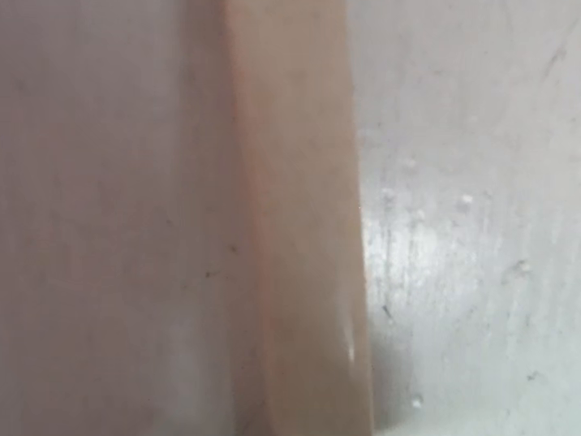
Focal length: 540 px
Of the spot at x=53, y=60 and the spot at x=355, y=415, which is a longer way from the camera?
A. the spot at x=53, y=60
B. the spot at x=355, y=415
B
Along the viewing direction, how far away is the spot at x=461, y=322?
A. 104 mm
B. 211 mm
A
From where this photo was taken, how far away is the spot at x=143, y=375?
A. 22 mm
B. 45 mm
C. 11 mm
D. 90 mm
D
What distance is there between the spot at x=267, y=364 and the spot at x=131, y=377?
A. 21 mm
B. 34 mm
A
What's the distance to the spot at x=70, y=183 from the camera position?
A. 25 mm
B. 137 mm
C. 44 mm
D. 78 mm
D
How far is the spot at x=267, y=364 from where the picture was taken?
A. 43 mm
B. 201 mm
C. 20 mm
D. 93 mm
D
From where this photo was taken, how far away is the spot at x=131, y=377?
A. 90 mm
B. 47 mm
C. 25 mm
A
